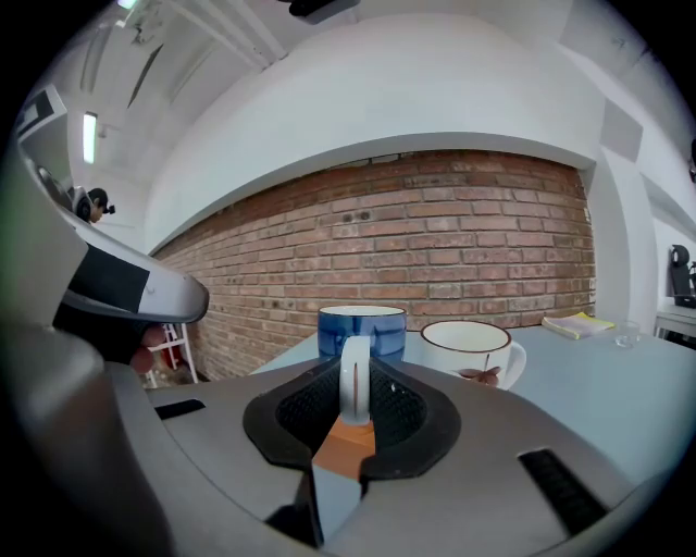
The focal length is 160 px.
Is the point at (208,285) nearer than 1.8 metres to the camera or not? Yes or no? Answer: yes
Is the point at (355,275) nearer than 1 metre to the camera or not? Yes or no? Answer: yes
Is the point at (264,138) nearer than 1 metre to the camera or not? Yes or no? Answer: yes
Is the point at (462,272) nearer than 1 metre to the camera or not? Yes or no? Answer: yes
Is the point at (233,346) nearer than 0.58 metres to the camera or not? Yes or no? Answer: no
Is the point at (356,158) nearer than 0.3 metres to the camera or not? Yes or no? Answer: no
